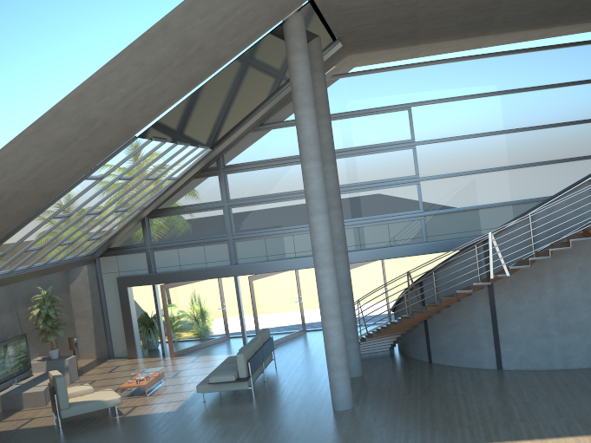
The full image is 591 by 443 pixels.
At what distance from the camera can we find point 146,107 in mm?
12729

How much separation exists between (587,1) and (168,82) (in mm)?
9449

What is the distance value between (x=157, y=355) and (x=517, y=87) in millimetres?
11803

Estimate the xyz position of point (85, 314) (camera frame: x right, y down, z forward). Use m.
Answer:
(-5.96, 2.64, 21.83)

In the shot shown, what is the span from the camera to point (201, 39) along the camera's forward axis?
11507 mm

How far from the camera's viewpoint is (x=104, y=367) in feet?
66.9

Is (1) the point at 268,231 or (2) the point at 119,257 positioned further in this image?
(2) the point at 119,257

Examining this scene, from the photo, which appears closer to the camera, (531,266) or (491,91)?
(531,266)

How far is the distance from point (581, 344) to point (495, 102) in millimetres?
7360

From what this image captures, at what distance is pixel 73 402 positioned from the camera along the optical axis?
1486 centimetres

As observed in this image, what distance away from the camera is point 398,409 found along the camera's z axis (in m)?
13.0

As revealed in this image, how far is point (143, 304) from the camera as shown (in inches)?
1336

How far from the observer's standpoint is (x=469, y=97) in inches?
753

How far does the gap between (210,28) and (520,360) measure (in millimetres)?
8351

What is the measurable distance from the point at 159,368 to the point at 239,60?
7.60m

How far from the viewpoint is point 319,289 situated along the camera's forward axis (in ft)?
43.9

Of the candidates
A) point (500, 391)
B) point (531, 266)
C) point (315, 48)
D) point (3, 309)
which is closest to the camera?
point (500, 391)

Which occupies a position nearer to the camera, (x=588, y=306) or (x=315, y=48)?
(x=588, y=306)

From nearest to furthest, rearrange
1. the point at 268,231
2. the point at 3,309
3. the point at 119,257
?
the point at 3,309 → the point at 268,231 → the point at 119,257

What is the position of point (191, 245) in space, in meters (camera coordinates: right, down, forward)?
(-2.77, 0.65, 20.51)

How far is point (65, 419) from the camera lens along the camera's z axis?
15.4 m

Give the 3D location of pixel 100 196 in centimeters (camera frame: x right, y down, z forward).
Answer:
(-399, -51, 1582)

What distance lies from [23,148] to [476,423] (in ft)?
25.6
